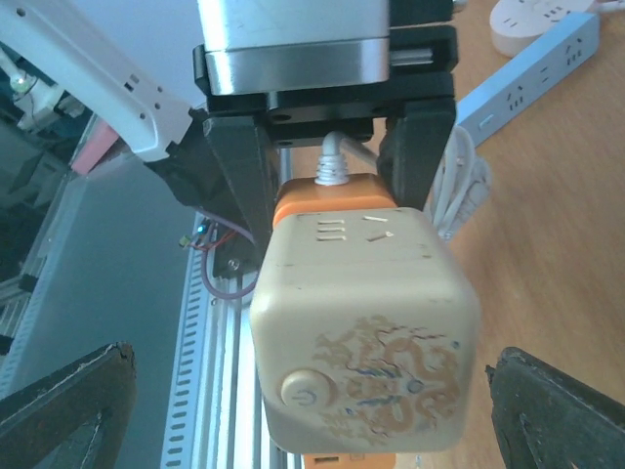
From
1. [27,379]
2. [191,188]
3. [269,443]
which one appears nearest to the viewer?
[269,443]

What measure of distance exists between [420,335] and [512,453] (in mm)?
32

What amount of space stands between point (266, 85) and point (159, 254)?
52.2 centimetres

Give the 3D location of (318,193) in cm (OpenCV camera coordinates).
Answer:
(0.4, -1.5, 14.9)

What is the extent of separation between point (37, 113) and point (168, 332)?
1161mm

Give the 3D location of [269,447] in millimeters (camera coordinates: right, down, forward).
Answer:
(-37, 193, 343)

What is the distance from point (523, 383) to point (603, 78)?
414 millimetres

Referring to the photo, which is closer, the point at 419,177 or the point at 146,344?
the point at 419,177

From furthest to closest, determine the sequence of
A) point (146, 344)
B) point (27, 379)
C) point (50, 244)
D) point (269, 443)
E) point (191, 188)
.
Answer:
point (50, 244) > point (27, 379) > point (146, 344) > point (191, 188) > point (269, 443)

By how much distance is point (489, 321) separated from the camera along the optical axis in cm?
30.6

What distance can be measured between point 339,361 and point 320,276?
0.021 metres

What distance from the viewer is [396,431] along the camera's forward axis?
10.2 centimetres

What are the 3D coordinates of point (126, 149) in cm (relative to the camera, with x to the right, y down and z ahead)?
(-39.1, -17.6, 81.4)

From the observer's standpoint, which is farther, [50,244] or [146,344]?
[50,244]

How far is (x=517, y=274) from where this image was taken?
0.314 metres

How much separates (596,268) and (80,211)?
2.746 feet

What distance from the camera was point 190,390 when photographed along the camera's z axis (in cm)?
41.1

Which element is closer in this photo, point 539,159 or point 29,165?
point 539,159

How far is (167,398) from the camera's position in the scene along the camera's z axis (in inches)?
16.55

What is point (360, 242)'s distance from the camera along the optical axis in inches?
4.35

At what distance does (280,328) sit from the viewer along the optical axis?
0.296ft

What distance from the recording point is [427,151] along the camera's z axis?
0.144 metres

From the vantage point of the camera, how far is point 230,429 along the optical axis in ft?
1.206
